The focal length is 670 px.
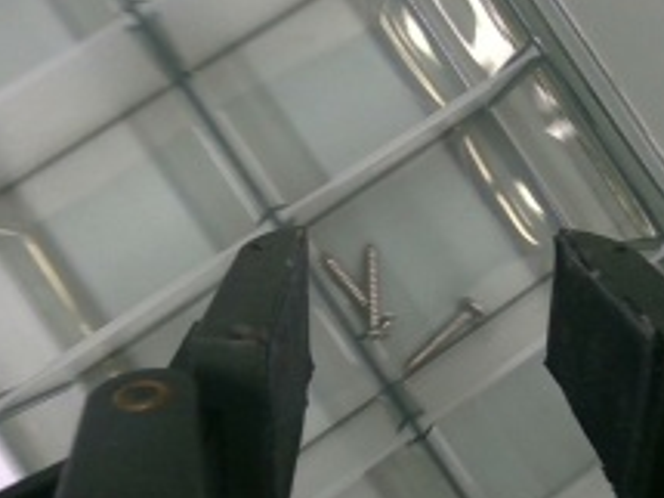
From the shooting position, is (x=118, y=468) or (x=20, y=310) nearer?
(x=118, y=468)

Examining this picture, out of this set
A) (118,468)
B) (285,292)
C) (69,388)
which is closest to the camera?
(118,468)

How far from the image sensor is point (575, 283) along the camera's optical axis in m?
0.087

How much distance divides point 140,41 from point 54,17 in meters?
0.047

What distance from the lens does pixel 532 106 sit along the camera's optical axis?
17.3 centimetres

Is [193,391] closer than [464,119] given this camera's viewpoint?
Yes

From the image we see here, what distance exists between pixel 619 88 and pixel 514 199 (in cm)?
4.0

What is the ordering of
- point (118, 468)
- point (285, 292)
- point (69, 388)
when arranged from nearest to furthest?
point (118, 468) → point (285, 292) → point (69, 388)

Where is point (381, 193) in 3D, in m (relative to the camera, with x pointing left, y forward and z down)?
(-0.013, 0.171, -0.014)

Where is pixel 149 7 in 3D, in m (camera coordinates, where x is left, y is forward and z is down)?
(0.035, 0.130, -0.046)

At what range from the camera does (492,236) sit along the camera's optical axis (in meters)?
0.171

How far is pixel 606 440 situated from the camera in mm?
80

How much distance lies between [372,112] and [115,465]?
0.412 feet

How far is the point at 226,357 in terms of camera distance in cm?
7.5

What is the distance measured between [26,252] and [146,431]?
0.117m

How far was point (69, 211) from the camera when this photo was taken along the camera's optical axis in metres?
0.169

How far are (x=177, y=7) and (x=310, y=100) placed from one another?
1.78 inches

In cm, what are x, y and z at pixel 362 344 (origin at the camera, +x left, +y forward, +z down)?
(-0.8, 16.9, 2.4)

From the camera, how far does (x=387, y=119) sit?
17.2 cm

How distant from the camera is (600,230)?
172 mm

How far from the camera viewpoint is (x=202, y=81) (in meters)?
0.171

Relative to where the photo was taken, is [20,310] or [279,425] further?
[20,310]

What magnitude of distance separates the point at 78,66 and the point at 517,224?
0.356 ft
